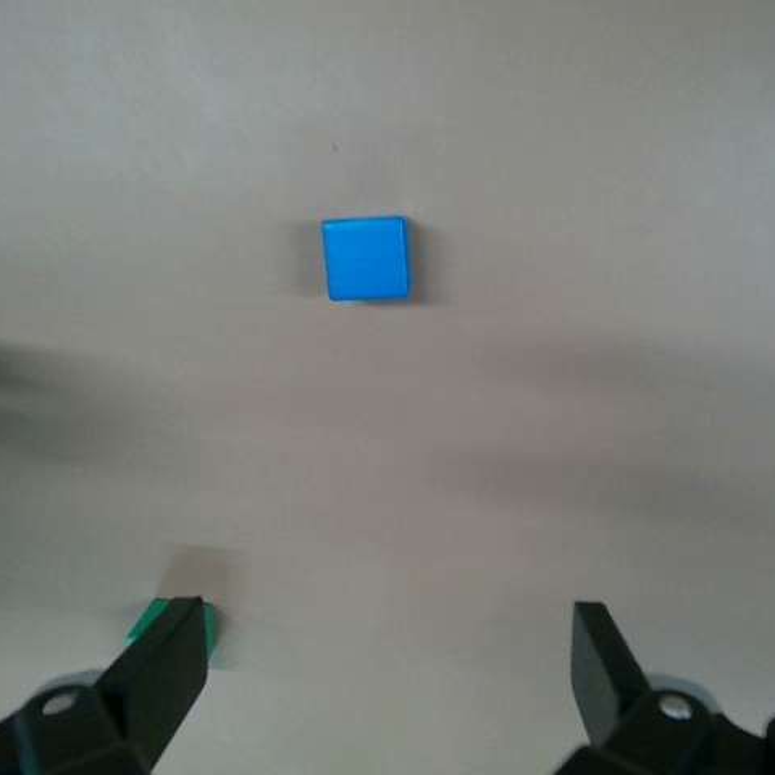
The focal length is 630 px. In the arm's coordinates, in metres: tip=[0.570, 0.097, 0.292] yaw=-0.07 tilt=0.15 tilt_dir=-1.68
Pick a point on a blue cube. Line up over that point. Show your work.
Blue cube: pixel (367, 259)
Going straight down, the gripper lands at: (419, 362)
Offset right in the image ≈ -0.029 m
Offset up in the image ≈ 0.077 m
Image right, in the arm's axes = (cos(yaw), sin(yaw)) = (cos(-0.07), sin(-0.07)) = (0.998, -0.070)
Image up, in the arm's axes = (-sin(yaw), cos(yaw)) = (0.070, 0.998)
Move = offset right × image right + offset up × image up = -0.029 × (0.998, -0.070) + 0.077 × (0.070, 0.998) = (-0.024, 0.079) m
Target = tip + move = (0.570, 0.097) + (-0.024, 0.079) = (0.546, 0.176) m
Length of the move = √((-0.024)² + 0.079²) = 0.083 m
Lined up to begin with (within 0.02 m)? 0.083 ≥ 0.02, so no
